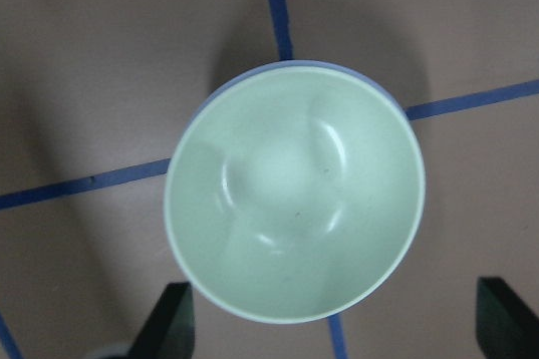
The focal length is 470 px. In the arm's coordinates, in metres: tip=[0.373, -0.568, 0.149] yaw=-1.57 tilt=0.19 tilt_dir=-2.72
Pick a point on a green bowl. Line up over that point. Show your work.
Green bowl: at (293, 200)
Where the gripper would land: (297, 149)
Error right in the image ≈ -0.004 m
Error up in the image ≈ -0.034 m
Image right, in the arm's axes = (cos(yaw), sin(yaw)) = (cos(-1.57), sin(-1.57)) = (0.001, -1.000)
Image up, in the arm's axes = (-sin(yaw), cos(yaw)) = (1.000, 0.001)
Move = error right × image right + error up × image up = -0.004 × (0.001, -1.000) + (-0.034) × (1.000, 0.001) = (-0.034, 0.004) m
New position = tip + move = (0.373, -0.568) + (-0.034, 0.004) = (0.339, -0.564) m
Distance to move = √((-0.034)² + 0.004²) = 0.034 m
Lined up before the move (within 0.02 m)? 0.034 ≥ 0.02, so no
